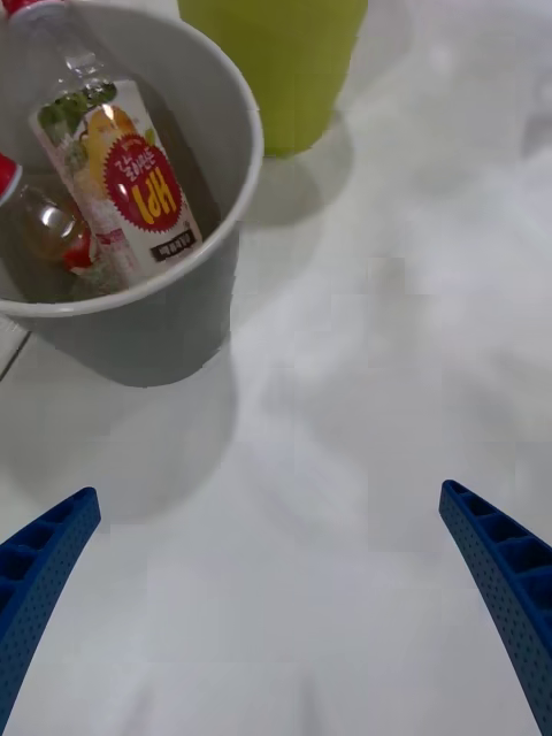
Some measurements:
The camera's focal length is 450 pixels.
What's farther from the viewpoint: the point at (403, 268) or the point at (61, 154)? the point at (403, 268)
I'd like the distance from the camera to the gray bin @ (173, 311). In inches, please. about 10.3 in
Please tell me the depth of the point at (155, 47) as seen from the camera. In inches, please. about 11.0 in
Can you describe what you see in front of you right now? I see a grey bin holding plastic bottles and part of a yellow-green container on a whitish surface, with my two gripper fingers in the foreground.
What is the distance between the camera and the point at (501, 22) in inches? about 23.5 in
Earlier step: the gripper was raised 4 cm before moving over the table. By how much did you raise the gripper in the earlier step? I raised the gripper 4 cm.
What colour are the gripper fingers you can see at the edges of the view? Dark blue
